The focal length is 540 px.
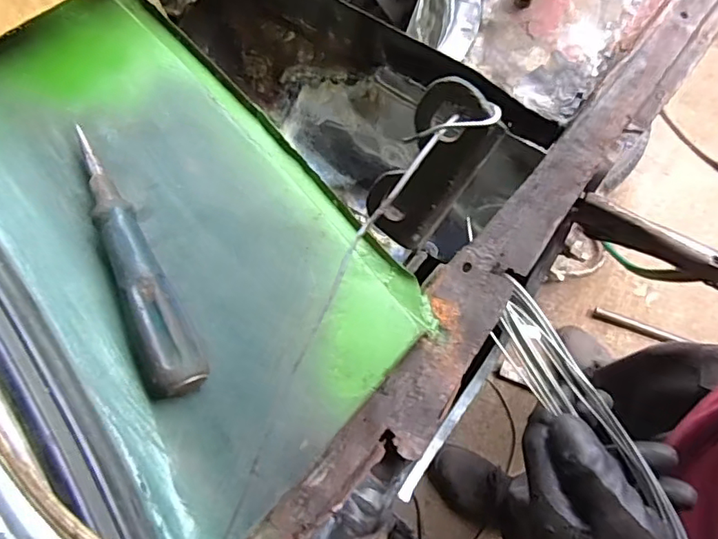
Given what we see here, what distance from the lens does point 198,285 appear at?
0.287 m

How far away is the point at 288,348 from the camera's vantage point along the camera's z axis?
279 millimetres

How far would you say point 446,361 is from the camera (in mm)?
314

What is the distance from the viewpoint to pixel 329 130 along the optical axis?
0.454 m

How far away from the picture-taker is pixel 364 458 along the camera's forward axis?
0.961 feet

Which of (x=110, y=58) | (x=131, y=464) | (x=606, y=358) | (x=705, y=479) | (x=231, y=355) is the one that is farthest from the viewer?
(x=606, y=358)

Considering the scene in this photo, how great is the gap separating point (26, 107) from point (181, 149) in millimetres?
92

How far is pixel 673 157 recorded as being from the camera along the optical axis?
149.4 centimetres

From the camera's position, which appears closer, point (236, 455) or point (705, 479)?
point (236, 455)

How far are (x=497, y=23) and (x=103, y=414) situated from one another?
393 mm

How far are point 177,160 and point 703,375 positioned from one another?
0.703 meters

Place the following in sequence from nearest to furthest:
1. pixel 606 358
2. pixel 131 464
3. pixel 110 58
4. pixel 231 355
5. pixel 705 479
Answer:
pixel 131 464, pixel 231 355, pixel 110 58, pixel 705 479, pixel 606 358

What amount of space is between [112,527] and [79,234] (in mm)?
148

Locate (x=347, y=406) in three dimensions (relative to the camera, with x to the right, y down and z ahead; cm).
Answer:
(-0.6, 7.0, 27.4)

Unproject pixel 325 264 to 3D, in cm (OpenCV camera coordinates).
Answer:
(-1.8, -0.3, 29.2)

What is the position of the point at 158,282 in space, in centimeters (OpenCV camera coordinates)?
(-9.9, 0.6, 26.6)

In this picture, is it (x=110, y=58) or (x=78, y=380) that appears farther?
(x=110, y=58)

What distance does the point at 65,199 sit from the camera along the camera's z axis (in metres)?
0.293

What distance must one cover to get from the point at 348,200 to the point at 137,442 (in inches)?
10.25

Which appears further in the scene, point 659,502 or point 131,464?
point 659,502

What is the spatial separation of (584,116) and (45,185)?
0.331 meters

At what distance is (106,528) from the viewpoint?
0.233m

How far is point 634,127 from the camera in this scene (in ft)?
1.298
